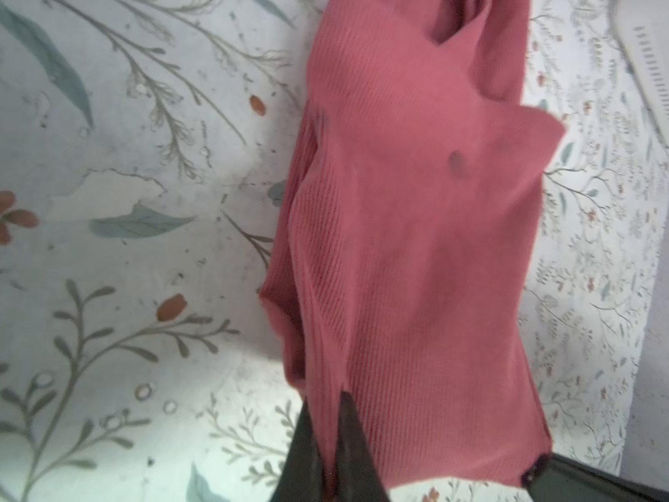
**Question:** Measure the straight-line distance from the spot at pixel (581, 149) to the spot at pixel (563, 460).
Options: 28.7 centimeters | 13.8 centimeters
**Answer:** 28.7 centimeters

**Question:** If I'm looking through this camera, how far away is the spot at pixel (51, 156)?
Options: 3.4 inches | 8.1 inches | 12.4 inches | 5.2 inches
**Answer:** 3.4 inches

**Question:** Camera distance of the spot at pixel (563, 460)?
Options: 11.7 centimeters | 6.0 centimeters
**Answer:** 11.7 centimeters

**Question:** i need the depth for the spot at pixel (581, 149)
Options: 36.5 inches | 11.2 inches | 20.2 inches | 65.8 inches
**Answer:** 11.2 inches

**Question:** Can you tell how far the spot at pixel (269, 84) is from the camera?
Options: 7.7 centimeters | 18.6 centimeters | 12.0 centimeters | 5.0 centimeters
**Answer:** 12.0 centimeters

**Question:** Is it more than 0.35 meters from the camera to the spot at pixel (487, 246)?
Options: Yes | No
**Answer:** No

